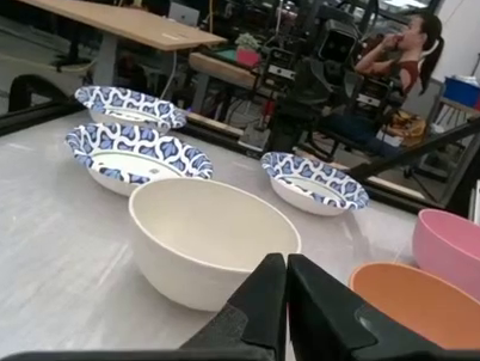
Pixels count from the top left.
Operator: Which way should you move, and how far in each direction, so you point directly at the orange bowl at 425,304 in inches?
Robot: right by 6.4, down by 6.5
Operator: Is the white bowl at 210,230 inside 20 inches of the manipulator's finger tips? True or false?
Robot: true
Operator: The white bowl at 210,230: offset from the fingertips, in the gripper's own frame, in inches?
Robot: left by 2.1, down by 4.7, forward by 12.0
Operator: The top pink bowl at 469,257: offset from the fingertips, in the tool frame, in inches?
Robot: right by 10.1, down by 6.4, forward by 12.6
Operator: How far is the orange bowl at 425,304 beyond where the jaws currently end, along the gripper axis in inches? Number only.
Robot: 8.9
